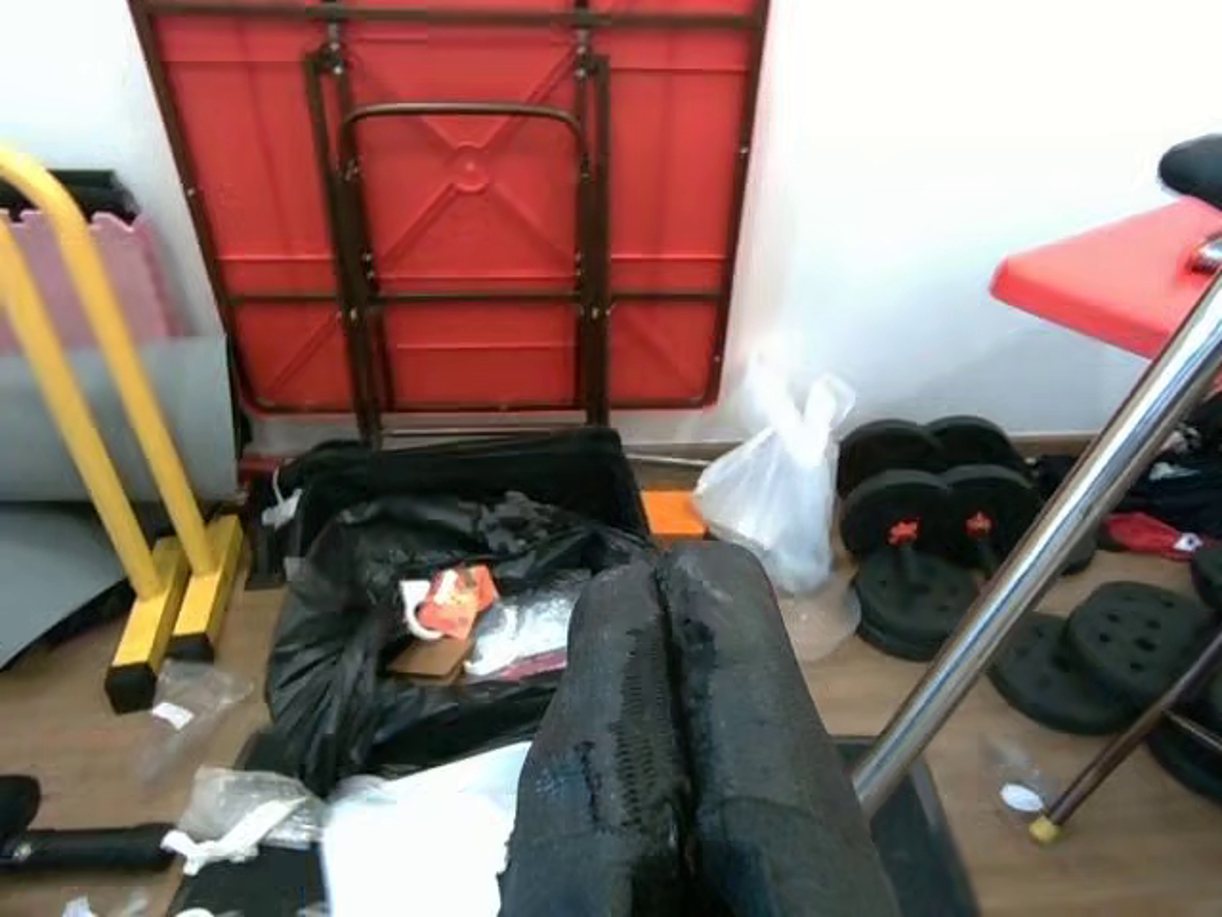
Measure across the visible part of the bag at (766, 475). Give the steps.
Real size ≈ 22.0 cm
Endpoints: (712, 464), (833, 489)
Size in the image = √((833 - 712)² + (489 - 464)²) = 124 px
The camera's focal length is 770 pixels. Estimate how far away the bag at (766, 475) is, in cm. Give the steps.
Depth = focal length × real size / size in the image = 770 × 22.0 / 124 = 136.6 cm
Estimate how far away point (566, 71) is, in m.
1.121
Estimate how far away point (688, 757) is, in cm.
6.9
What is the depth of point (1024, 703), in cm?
116.5
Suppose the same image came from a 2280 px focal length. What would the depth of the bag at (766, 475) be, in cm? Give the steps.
Depth = focal length × real size / size in the image = 2280 × 22.0 / 124 = 404.5 cm
